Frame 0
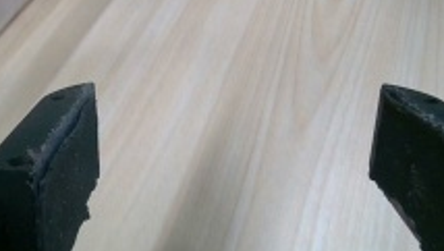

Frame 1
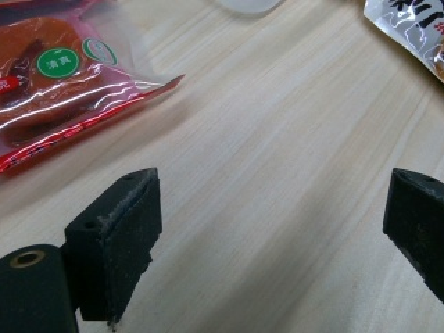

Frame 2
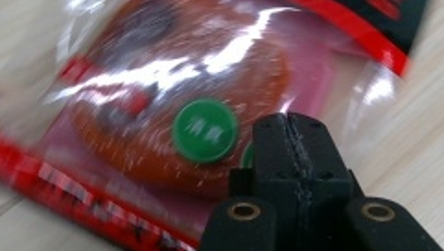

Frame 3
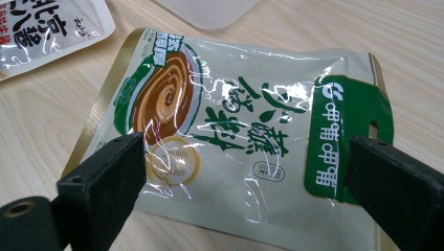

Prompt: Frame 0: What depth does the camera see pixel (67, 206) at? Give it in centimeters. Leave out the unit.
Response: 8.0

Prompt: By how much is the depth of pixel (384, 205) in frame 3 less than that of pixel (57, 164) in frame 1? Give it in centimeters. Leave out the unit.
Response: 7.3

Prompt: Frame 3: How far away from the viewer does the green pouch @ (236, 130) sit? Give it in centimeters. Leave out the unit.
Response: 13.0

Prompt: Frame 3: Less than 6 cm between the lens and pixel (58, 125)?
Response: No.

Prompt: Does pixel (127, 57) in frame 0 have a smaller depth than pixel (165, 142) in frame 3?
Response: No.

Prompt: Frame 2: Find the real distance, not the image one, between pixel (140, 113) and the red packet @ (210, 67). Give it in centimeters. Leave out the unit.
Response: 2.9

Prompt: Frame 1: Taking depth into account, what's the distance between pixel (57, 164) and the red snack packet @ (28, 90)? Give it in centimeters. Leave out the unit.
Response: 3.7

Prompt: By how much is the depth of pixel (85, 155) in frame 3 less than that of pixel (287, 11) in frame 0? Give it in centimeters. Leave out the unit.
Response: 8.7

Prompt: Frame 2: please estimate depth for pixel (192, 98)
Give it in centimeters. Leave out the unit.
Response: 11.1

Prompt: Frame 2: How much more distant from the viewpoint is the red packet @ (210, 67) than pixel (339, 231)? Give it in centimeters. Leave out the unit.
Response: 4.2

